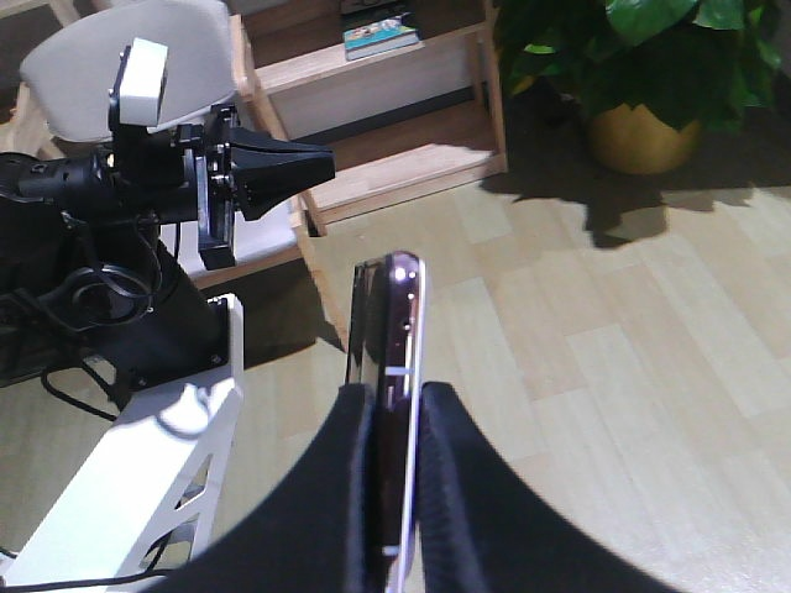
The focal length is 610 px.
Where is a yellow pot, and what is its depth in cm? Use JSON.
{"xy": [644, 134], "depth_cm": 157.0}
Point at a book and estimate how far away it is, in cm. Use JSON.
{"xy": [378, 32], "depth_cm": 148.0}
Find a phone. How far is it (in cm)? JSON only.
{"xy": [391, 321], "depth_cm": 12.4}
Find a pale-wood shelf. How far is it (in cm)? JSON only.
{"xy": [407, 136], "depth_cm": 193.2}
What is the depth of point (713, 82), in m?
1.260
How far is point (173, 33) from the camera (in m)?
1.305
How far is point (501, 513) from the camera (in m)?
0.074
